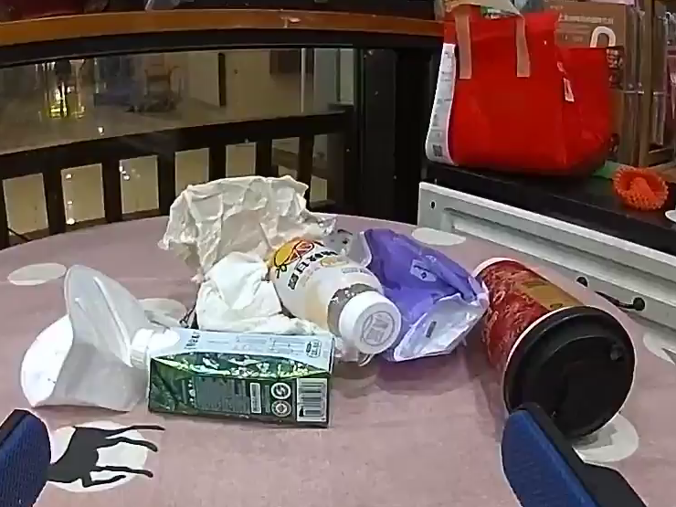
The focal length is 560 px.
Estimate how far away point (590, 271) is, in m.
0.70
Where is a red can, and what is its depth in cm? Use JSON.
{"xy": [545, 340], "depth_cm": 29.3}
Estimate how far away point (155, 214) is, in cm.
139.2
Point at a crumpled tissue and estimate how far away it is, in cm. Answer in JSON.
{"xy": [238, 212], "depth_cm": 48.6}
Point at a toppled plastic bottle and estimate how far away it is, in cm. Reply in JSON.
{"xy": [335, 291], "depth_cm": 38.1}
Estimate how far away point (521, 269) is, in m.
0.41
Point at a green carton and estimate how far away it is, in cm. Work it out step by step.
Location: (241, 378)
Endpoints: (148, 374), (332, 382)
Apparent size = sqrt((332 - 148)**2 + (382 - 374)**2) = 184 px
Actual size ~ 11.8 cm
Distance from the camera = focal length * actual size / apparent size = 560 * 11.8 / 184 = 35.9 cm
